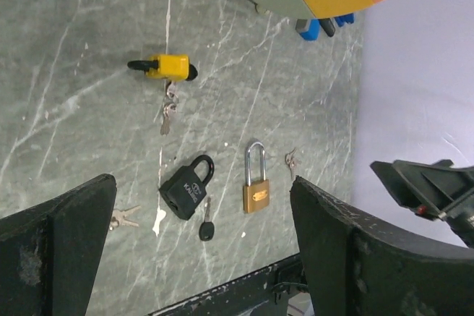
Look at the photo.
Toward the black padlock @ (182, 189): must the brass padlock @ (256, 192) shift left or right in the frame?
left
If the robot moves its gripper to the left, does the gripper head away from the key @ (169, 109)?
no
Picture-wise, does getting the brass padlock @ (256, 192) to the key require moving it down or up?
up
